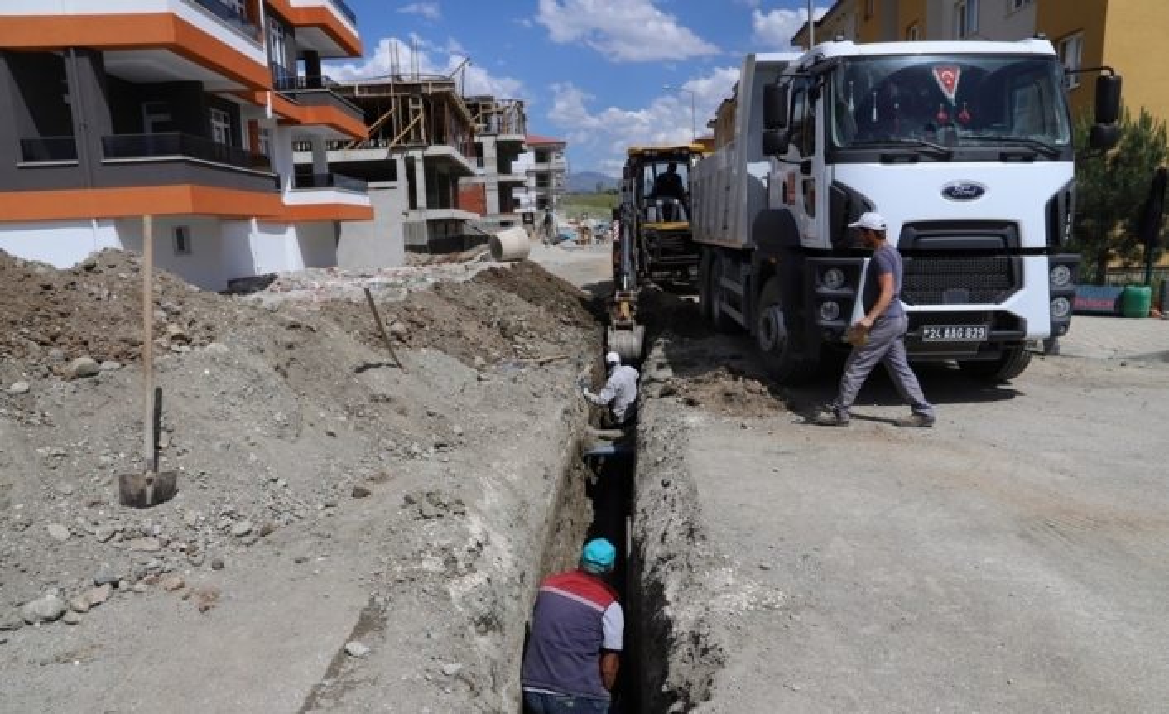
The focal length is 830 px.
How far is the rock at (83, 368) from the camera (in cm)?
663.7
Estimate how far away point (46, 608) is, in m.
4.570
